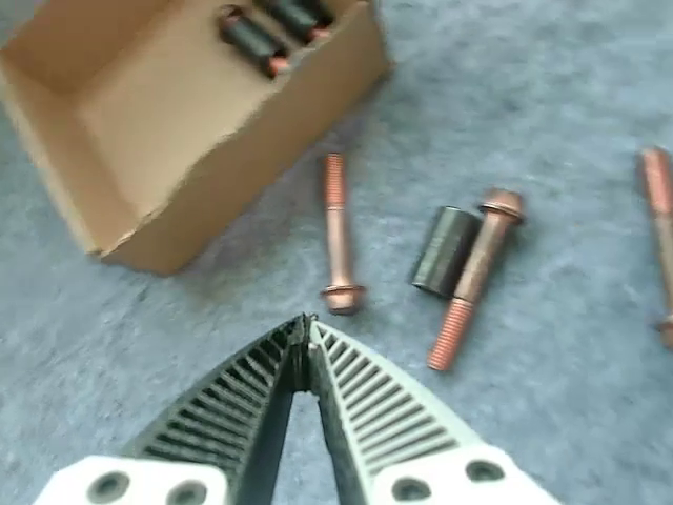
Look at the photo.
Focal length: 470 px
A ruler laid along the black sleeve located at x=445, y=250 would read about 3.4 centimetres.
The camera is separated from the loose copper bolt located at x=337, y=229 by 20.4 centimetres.
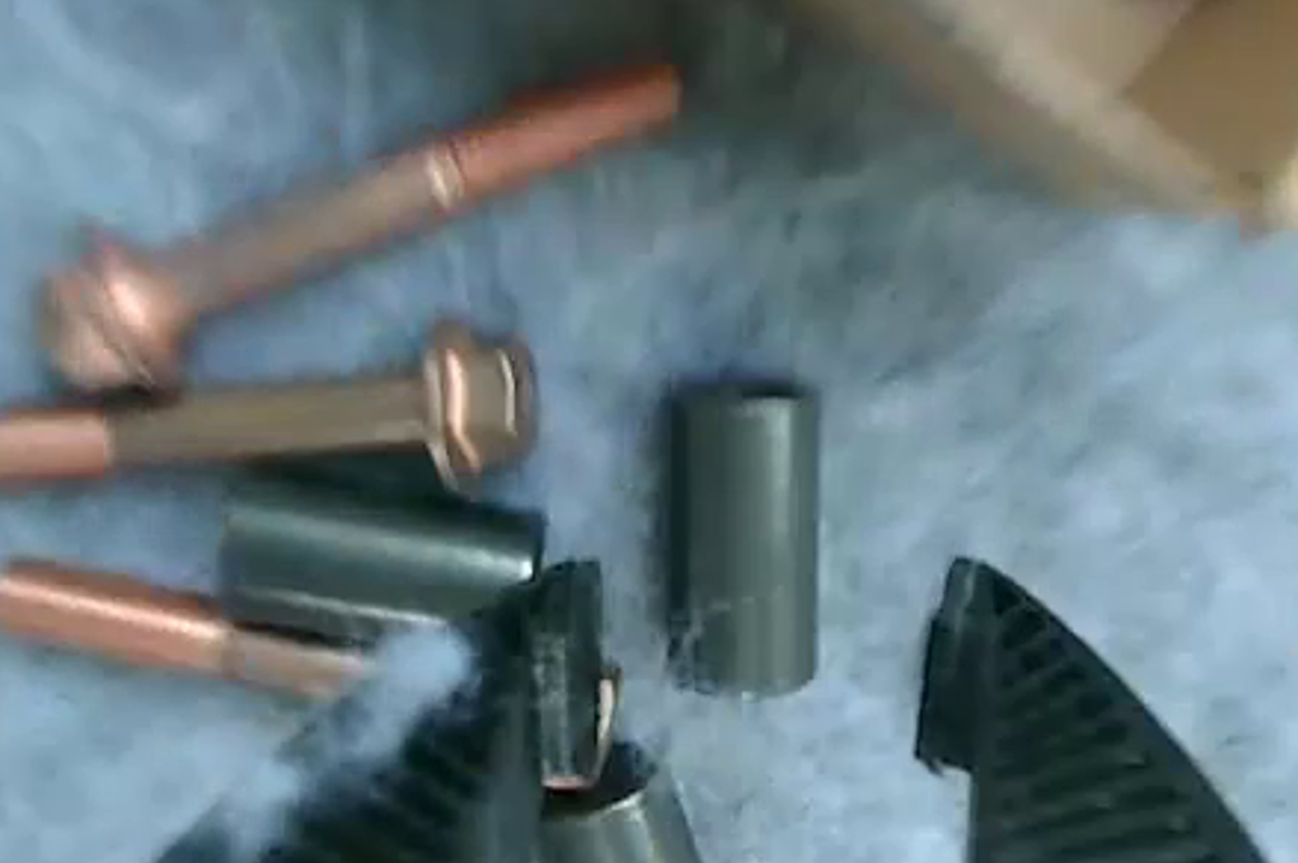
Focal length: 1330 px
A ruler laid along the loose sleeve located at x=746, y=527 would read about 3.5 centimetres.
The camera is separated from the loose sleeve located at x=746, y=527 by 14.6 centimetres.
